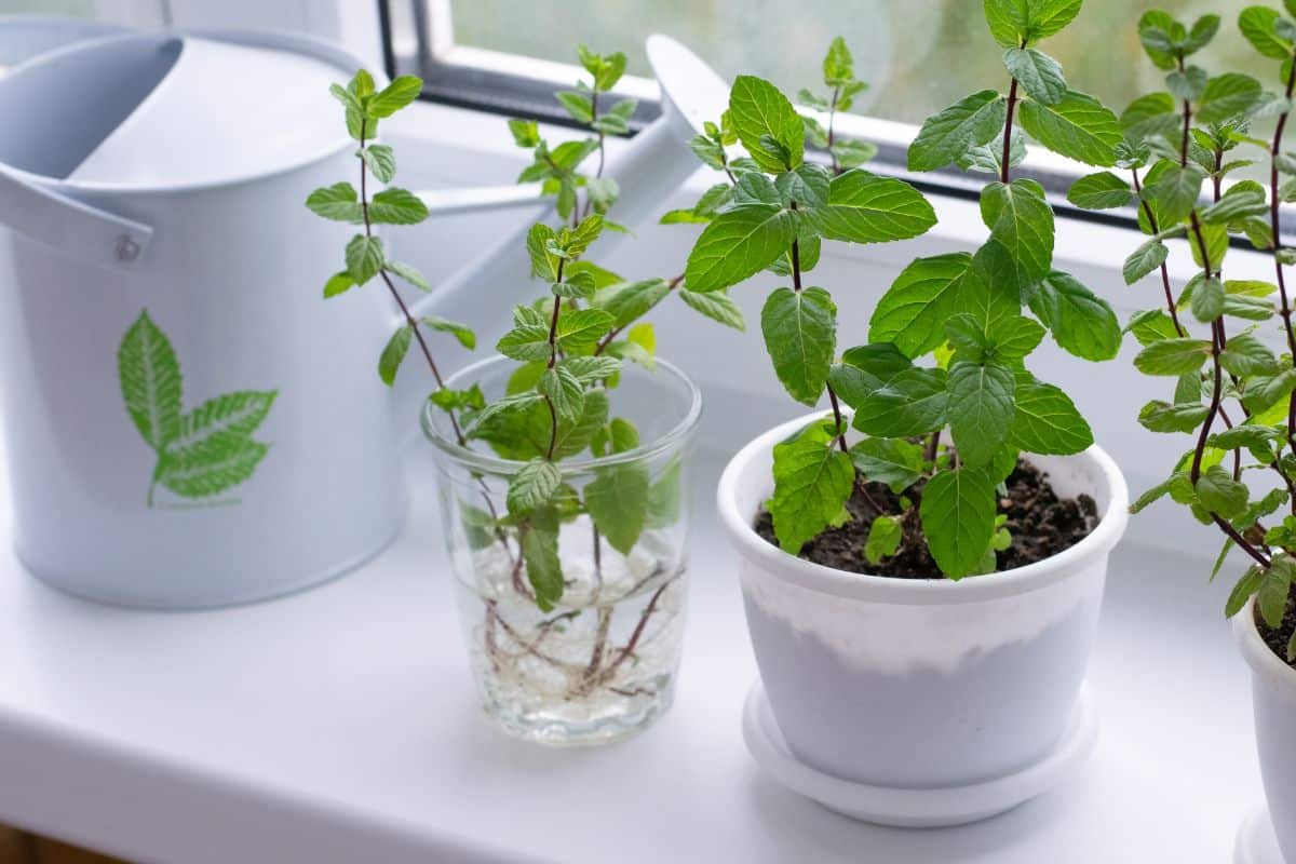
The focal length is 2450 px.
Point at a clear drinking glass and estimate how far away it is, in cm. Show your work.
Position in the image: (602, 582)
Opposite edges: (563, 741), (624, 364)
Size in the image = √((624 - 563)² + (741 - 364)²) = 382 px
Real size ≈ 12.2 cm
Distance = focal length × real size / size in the image = 2450 × 12.2 / 382 = 78.2 cm
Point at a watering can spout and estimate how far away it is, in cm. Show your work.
Position in the image: (633, 206)
Opposite edges: (395, 385), (714, 73)
Size in the image = √((714 - 395)² + (385 - 73)²) = 446 px
Real size ≈ 14.7 cm
Distance = focal length × real size / size in the image = 2450 × 14.7 / 446 = 80.8 cm
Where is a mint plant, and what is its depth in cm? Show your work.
Position in the image: (920, 307)
Opposite edges: (881, 559), (986, 0)
Size in the image = √((986 - 881)² + (559 - 0)²) = 569 px
Real size ≈ 15.2 cm
Distance = focal length × real size / size in the image = 2450 × 15.2 / 569 = 65.4 cm
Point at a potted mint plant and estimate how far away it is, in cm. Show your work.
Position in the image: (919, 454)
Opposite edges: (919, 823), (990, 0)
Size in the image = √((990 - 919)² + (823 - 0)²) = 826 px
Real size ≈ 22.9 cm
Distance = focal length × real size / size in the image = 2450 × 22.9 / 826 = 67.9 cm
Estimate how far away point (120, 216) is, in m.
0.77
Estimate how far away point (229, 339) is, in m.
0.79
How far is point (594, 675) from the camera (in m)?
0.78
